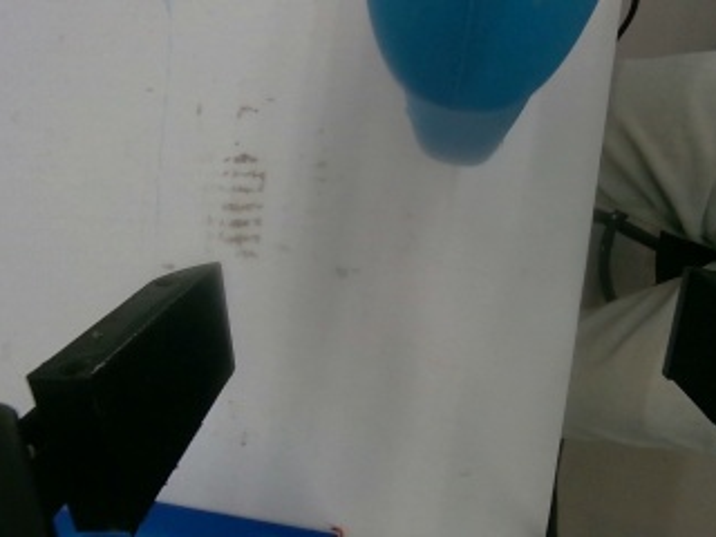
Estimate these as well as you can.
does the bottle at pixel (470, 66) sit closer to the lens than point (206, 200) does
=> yes
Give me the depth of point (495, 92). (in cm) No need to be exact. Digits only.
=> 10
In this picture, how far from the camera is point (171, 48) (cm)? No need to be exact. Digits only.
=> 35
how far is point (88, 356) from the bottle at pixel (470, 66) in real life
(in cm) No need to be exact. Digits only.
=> 9
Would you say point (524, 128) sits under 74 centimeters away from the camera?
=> yes
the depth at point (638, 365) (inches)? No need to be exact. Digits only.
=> 17
